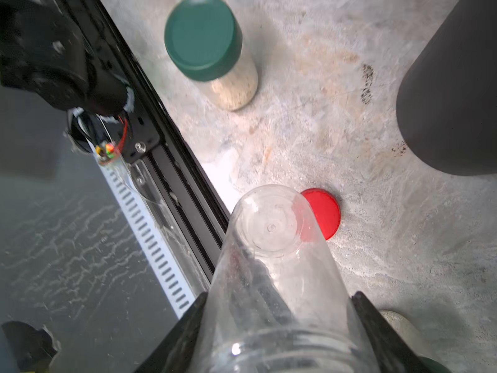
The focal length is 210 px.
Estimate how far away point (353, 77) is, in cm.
31.7
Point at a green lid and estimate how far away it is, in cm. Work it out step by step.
Location: (203, 34)
Endpoints: (164, 40), (241, 40)
Span in pixels = 241 − 164 = 77 px
Actual span ≈ 8.5 cm
Depth = focal length × actual span ÷ span in pixels = 210 × 8.5 ÷ 77 = 23.2 cm
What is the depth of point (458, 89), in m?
0.182
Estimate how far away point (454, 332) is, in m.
0.283
